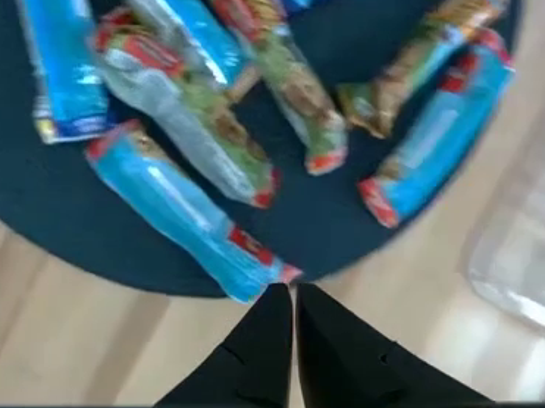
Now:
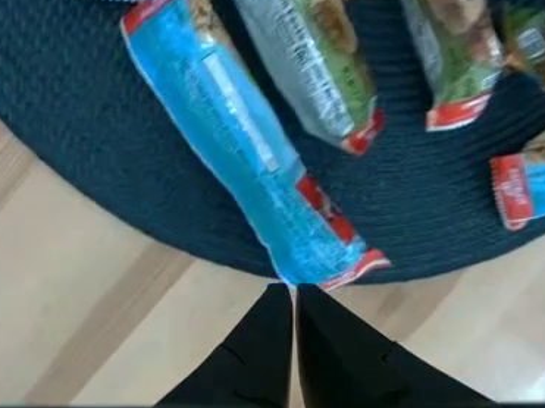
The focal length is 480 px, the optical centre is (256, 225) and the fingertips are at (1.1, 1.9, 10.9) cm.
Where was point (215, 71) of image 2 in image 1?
[158, 176]
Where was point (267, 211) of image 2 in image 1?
[211, 256]
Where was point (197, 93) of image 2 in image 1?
[150, 192]
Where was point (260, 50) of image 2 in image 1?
[184, 152]
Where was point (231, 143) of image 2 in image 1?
[178, 219]
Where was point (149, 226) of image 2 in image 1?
[135, 282]
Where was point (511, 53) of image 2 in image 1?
[352, 115]
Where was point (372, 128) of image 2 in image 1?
[272, 183]
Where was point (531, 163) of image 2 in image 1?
[383, 182]
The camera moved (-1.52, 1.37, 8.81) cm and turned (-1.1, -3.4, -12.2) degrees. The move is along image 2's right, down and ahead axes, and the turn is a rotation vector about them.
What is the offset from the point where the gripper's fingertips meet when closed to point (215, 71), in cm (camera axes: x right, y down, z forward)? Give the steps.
Match in image 1: (158, 176)
Lens distortion: small
Without the rotation = (158, 176) rotated by (1.1, 3.4, 12.2) degrees = (200, 151)
Parallax in y = 151 − 71 = 80 px
Pixels from centre = 151 − 225 = -74 px
Depth = (focal length × move down − pixels from centre × move ahead) / parallax = (480 × 1.37 − (-74) × 8.81) / 80 = (657.6 − (-651.94)) / 80 = 1309.54 / 80 = 16.4 cm
Right of the camera = (x − centre x) × depth / focal length = (215 − 256) × 16.4 / 480 = -1.4 cm
Down from the camera = (y − centre y) × depth / focal length = (71 − 225) × 16.4 / 480 = -5.3 cm
Offset = (right, down, depth) − fingertips = (-1.4, -5.3, 16.4) − (1.1, 1.9, 10.9) = (-2.5, -7.2, 5.5) cm
Between the fingers? no
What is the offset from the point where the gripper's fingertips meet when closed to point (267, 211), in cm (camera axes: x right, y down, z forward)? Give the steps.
Match in image 1: (211, 256)
Lens distortion: small
Without the rotation = (211, 256) rotated by (1.1, 3.4, 12.2) degrees = (235, 240)
Parallax in x = 235 − 267 = -32 px
Pixels from centre = 235 − 256 = -21 px
Depth = (focal length × move right − pixels from centre × move ahead) / parallax = (480 × (-1.52) − (-21) × 8.81) / (-32) = (-729.6 − (-185.01)) / (-32) = -544.59 / (-32) = 17.0 cm
Right of the camera = (x − centre x) × depth / focal length = (267 − 256) × 17.0 / 480 = 0.4 cm
Down from the camera = (y − centre y) × depth / focal length = (211 − 225) × 17.0 / 480 = -0.5 cm
Offset = (right, down, depth) − fingertips = (0.4, -0.5, 17.0) − (1.1, 1.9, 10.9) = (-0.7, -2.4, 6.1) cm
Between the fingers? no
